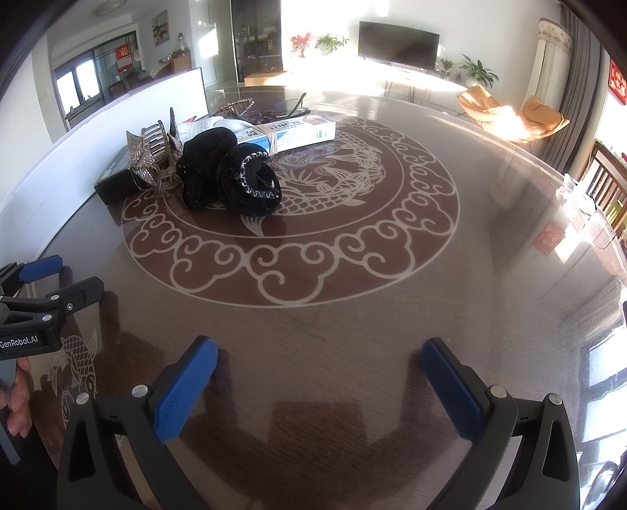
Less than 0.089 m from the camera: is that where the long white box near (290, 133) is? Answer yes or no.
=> no
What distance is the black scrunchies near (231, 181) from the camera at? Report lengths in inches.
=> The camera is 5.2 in from the black scrunchies near (231, 181).
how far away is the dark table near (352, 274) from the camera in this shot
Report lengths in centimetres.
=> The camera is 13.9 cm from the dark table near (352, 274).
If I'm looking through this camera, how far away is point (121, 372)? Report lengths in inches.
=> Maybe 3.9 in.
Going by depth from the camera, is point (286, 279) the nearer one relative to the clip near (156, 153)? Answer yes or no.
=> yes
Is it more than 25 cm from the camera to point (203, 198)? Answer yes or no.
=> no
